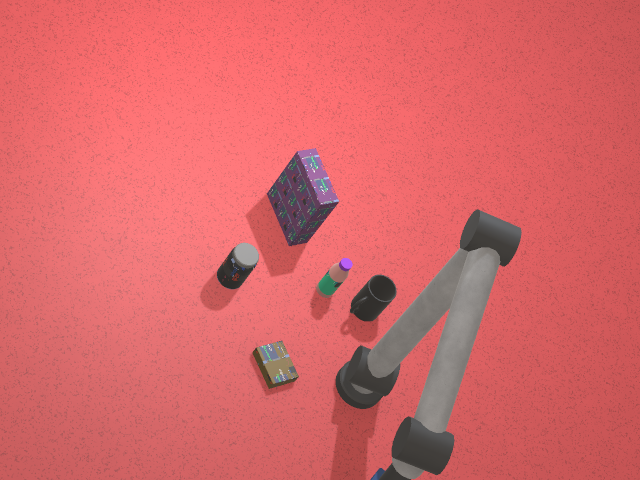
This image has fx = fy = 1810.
Question: Can you tell how far the point at [197, 391] is from the camera?
Answer: Roughly 4.19 m.

Question: Along the viewing direction, how far away is the bottle seen at [334, 278]?
Answer: Roughly 4.39 m.

Question: At what distance from the camera does the box seen at [302, 197] appear?
Answer: Roughly 4.40 m.

Question: When you look at this photo, can you tell me which of the two, the point at [545, 151] or the jar seen at [238, 266], is positioned farther away from the camera that took it?
Answer: The point at [545, 151].

Question: What's the depth of the point at [105, 127] in this frame?
Answer: Roughly 4.45 m.

